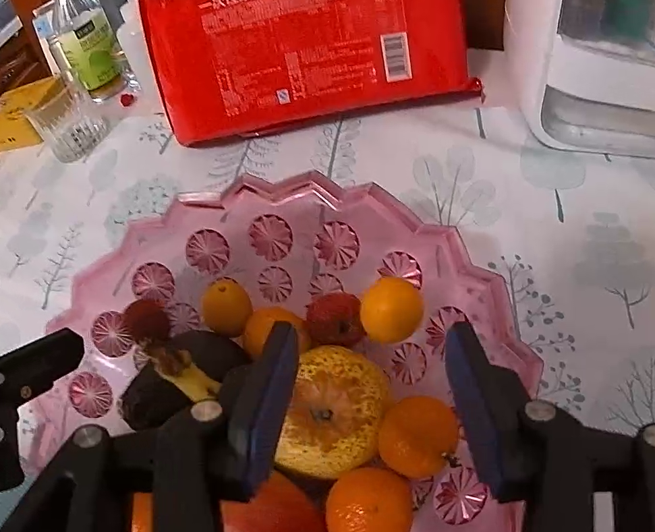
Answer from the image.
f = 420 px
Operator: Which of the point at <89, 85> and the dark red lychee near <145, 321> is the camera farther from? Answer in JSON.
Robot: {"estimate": "point at <89, 85>"}
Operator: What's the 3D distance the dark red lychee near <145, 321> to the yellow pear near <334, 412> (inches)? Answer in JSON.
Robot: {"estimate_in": 4.9}
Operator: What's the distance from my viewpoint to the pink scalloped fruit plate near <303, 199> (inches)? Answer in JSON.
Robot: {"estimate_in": 9.7}
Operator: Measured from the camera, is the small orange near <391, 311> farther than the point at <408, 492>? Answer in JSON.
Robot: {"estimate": true}
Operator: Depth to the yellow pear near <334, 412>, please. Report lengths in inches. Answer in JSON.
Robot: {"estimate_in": 7.1}
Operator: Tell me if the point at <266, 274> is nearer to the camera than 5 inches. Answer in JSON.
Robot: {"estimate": false}
